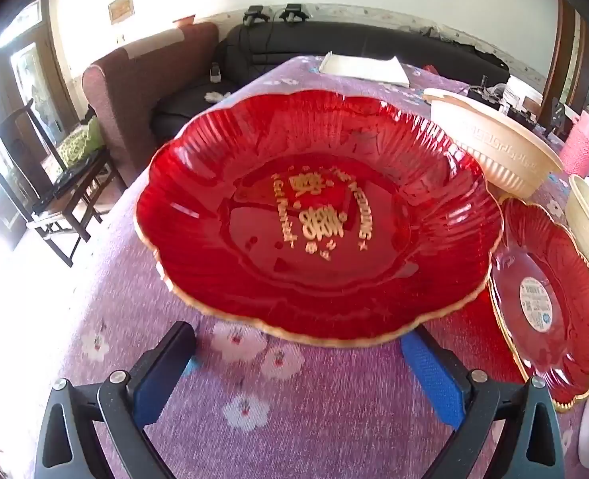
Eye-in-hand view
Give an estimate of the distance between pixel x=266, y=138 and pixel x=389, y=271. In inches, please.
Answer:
5.3 inches
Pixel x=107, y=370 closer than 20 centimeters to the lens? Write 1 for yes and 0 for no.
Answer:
1
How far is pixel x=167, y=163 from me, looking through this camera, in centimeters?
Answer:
13.2 centimeters
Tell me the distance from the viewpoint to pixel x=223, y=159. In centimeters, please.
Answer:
16.4 centimeters
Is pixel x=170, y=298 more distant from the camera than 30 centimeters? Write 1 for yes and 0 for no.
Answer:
0
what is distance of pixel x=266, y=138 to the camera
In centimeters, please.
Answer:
18.3 centimeters
